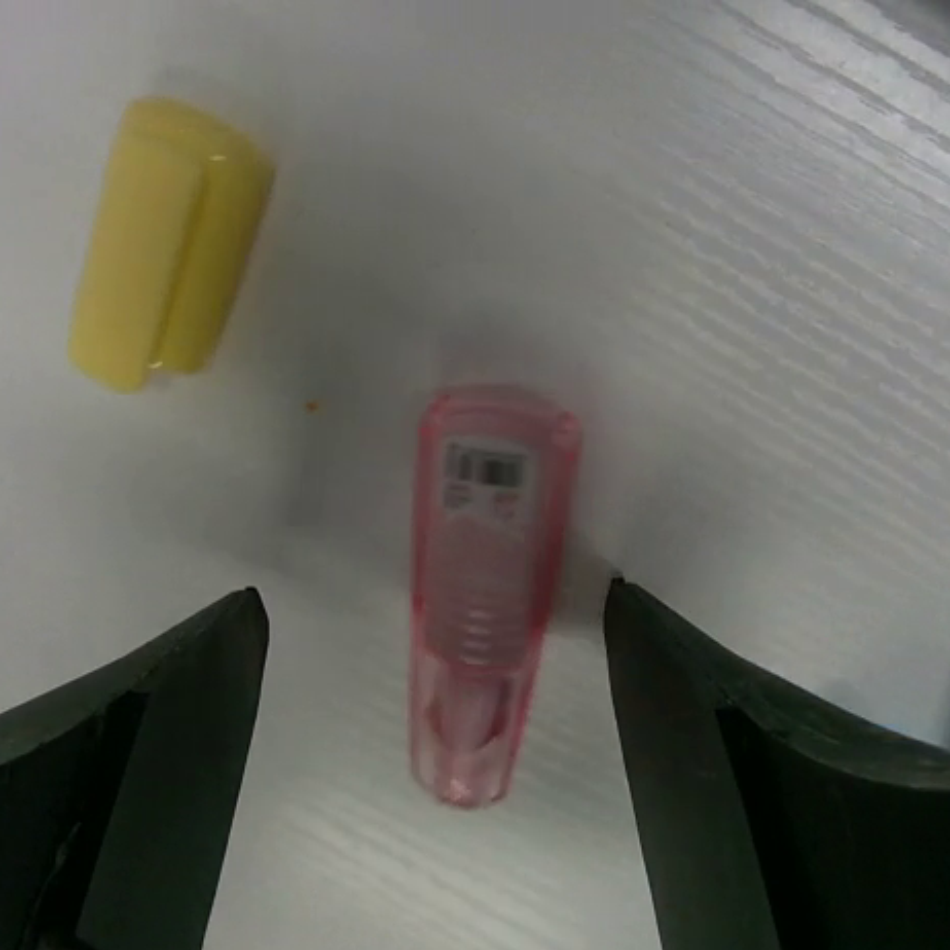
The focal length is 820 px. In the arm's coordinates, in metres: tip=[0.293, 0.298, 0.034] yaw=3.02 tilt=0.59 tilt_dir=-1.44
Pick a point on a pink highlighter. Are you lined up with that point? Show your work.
Pink highlighter: pixel (496, 447)
Where the gripper would land: (433, 604)
Gap right in the image ≈ 0.011 m
Gap up in the image ≈ 0.030 m
Image right, in the arm's axes = (cos(yaw), sin(yaw)) = (cos(3.02), sin(3.02)) = (-0.993, 0.121)
Image up, in the arm's axes = (-sin(yaw), cos(yaw)) = (-0.121, -0.993)
Move = gap right · image right + gap up · image up = 0.011 · (-0.993, 0.121) + 0.030 · (-0.121, -0.993) = (-0.015, -0.028) m
Target = tip + move = (0.293, 0.298) + (-0.015, -0.028) = (0.278, 0.270) m
Distance to move = √((-0.015)² + (-0.028)²) = 0.032 m
Lined up (within 0.02 m)? 0.032 ≥ 0.02, so no
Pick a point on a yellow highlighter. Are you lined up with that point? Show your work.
Yellow highlighter: pixel (186, 184)
Where the gripper would land: (433, 604)
Gap right in the image ≈ -0.036 m
Gap up in the image ≈ 0.072 m
Image right, in the arm's axes = (cos(yaw), sin(yaw)) = (cos(3.02), sin(3.02)) = (-0.993, 0.121)
Image up, in the arm's axes = (-sin(yaw), cos(yaw)) = (-0.121, -0.993)
Move = gap right · image right + gap up · image up = -0.036 · (-0.993, 0.121) + 0.072 · (-0.121, -0.993) = (0.027, -0.076) m
Target = tip + move = (0.293, 0.298) + (0.027, -0.076) = (0.320, 0.222) m
Distance to move = √(0.027² + (-0.076)²) = 0.081 m
Lined up (within 0.02 m)? 0.081 ≥ 0.02, so no
